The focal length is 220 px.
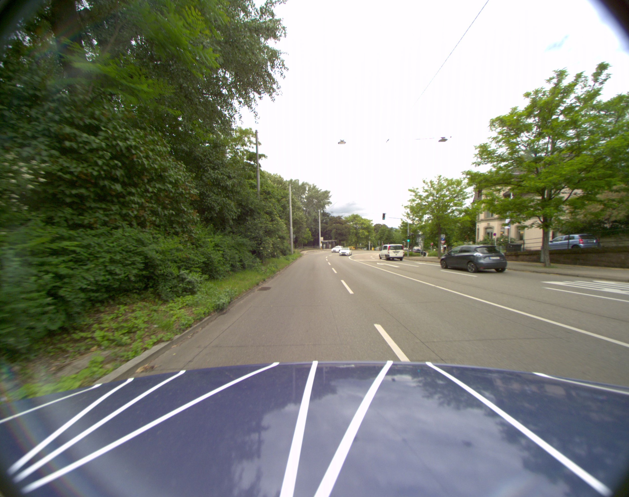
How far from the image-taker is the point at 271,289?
9.11 m

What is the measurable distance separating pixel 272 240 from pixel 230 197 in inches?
212

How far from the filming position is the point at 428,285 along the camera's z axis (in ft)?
29.9

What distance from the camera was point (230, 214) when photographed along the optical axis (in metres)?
10.8

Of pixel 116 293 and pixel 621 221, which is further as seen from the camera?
pixel 621 221

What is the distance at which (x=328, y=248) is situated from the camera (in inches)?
2642

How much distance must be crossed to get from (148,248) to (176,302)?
1.42 metres

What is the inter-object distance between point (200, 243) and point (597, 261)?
19973 millimetres

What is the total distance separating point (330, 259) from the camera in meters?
29.4

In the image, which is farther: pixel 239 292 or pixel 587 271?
pixel 587 271

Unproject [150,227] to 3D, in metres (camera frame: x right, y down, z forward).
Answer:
(-4.03, -0.57, 5.40)

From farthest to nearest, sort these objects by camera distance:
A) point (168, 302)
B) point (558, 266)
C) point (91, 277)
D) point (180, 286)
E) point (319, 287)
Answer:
point (558, 266)
point (319, 287)
point (180, 286)
point (168, 302)
point (91, 277)

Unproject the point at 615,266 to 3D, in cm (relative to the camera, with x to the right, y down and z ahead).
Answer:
(1556, 81, 1147)

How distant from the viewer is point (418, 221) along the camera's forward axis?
3441 centimetres

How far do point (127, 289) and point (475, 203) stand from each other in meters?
27.5

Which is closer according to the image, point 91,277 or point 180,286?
point 91,277

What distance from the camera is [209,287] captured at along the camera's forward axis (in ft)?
22.8

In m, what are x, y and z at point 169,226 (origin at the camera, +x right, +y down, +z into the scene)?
(-4.15, -0.69, 6.27)

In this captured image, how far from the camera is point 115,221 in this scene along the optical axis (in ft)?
14.4

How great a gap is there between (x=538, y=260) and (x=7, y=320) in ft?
75.7

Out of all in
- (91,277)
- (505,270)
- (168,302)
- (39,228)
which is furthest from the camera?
(505,270)

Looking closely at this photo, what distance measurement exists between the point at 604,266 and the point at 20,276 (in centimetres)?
2141

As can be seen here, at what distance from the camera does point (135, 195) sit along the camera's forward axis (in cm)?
469
